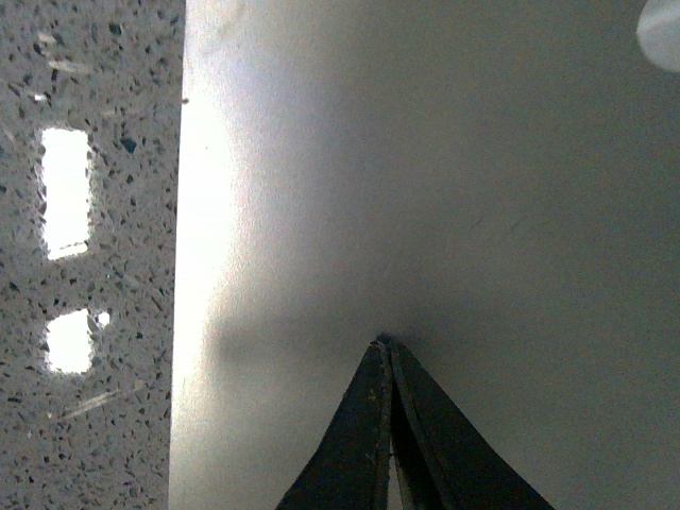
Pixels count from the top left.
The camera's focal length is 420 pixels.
The depth of the spot at column 50, row 114 is 0.097 m.
Relative to the camera, the spot at column 592, row 300 sits at a depth of 0.107 m.
Going straight from the spot at column 592, row 300 to the spot at column 224, row 221 covers 0.094 m.
